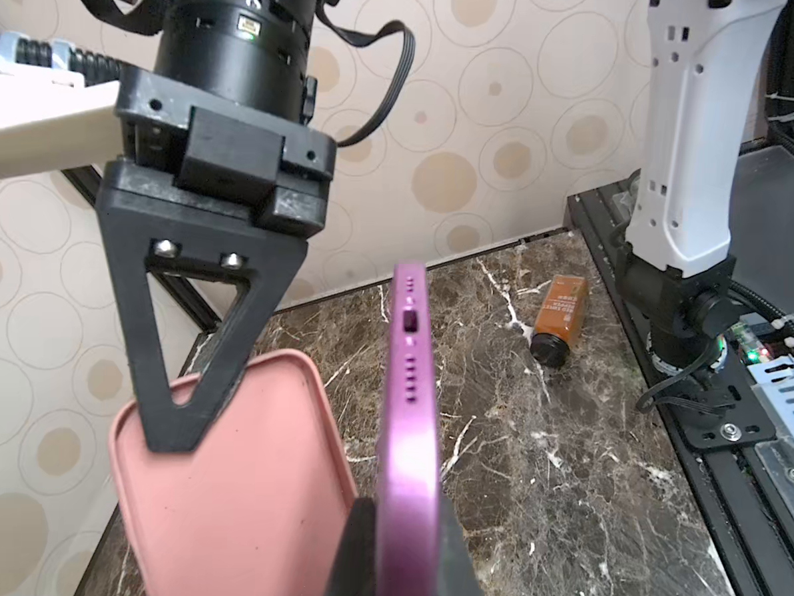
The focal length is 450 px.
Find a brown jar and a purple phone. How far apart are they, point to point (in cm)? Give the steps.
Brown jar: at (557, 326), depth: about 51.0 cm
Purple phone: at (406, 532), depth: about 5.4 cm
Difference across the image: about 18.4 cm
Depth difference = 51.0 - 5.4 = 45.6 cm
Straight-line distance = sqrt(difference across the image^2 + depth difference^2) = sqrt(18.4^2 + 45.6^2) = 49.2 cm
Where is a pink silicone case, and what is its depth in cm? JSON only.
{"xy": [233, 512], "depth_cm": 15.2}
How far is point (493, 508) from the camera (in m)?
0.442
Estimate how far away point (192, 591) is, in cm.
13.6
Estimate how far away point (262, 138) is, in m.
0.140
